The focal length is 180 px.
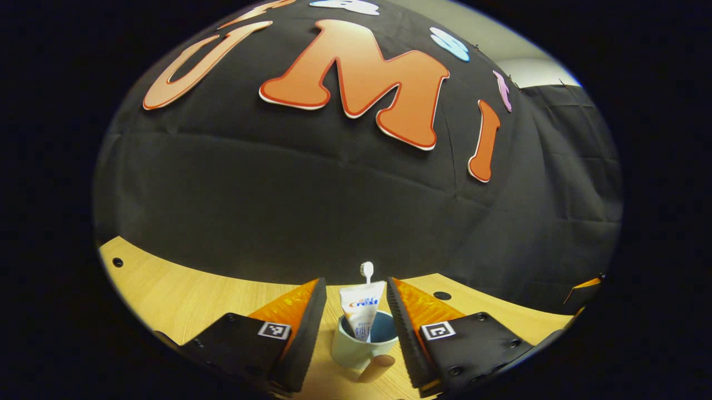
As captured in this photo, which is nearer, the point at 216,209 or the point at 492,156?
the point at 216,209

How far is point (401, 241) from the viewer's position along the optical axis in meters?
0.404

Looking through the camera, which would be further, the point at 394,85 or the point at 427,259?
the point at 427,259

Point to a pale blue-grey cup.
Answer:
(356, 347)

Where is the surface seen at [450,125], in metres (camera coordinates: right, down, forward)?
(0.238, -0.222, 0.360)

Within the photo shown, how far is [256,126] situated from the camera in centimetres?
22.6

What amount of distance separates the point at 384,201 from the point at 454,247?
1.198 ft

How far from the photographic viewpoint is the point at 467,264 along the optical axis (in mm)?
576

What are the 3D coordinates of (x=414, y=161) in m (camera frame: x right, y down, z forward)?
(0.124, -0.100, 0.351)

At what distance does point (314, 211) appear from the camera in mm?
305

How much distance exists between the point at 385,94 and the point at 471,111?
0.315 m

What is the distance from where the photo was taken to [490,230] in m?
0.576

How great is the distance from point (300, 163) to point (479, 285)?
2.623ft

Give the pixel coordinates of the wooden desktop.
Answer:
(183, 300)

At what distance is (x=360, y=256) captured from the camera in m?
0.372

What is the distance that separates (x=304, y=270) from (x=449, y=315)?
31.5 cm

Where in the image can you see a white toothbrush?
[366,270]

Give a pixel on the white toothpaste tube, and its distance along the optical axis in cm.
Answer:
(362, 312), 14.4 cm

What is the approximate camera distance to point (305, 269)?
0.332 metres

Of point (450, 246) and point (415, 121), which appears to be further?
point (450, 246)

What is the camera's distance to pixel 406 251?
42.5cm
